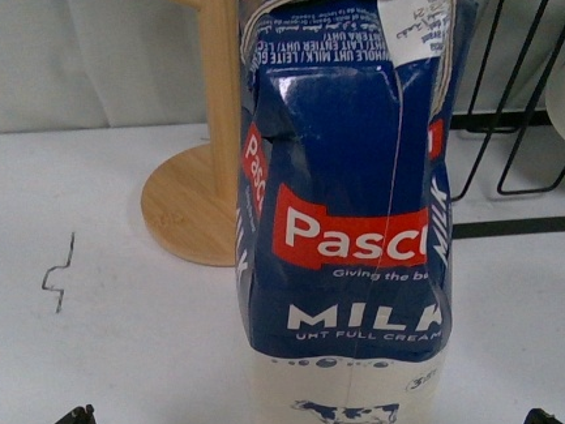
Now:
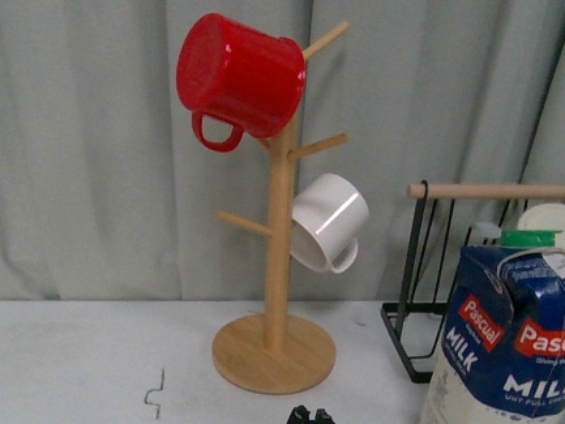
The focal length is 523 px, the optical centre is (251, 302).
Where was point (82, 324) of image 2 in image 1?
out of view
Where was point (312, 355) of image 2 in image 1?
hidden
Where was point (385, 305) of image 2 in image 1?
hidden
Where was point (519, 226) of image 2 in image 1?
out of view
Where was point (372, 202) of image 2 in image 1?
out of view
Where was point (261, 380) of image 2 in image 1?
[208, 247]
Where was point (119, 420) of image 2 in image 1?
[3, 318]
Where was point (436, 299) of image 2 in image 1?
[472, 108]
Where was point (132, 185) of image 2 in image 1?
out of view
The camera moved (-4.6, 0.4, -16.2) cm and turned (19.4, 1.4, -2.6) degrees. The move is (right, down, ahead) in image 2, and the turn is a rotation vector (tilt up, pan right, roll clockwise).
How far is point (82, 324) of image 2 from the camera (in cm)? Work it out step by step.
In image 1: out of view, so can't triangulate
Depth by eye ≈ 58.0 cm
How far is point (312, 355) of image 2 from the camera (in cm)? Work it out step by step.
In image 1: hidden, so can't triangulate
Depth by eye ≈ 52.0 cm
